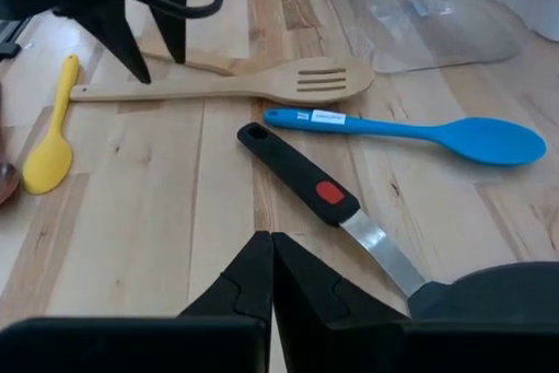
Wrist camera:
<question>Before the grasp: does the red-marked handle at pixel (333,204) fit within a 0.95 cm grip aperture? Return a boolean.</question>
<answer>false</answer>
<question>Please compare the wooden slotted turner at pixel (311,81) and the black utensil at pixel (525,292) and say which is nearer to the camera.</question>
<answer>black utensil</answer>
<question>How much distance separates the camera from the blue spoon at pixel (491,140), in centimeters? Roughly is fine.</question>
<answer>25</answer>
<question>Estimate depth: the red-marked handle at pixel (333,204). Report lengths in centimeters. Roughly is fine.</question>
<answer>23</answer>
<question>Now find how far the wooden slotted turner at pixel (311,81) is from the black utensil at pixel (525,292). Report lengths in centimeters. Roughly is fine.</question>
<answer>22</answer>
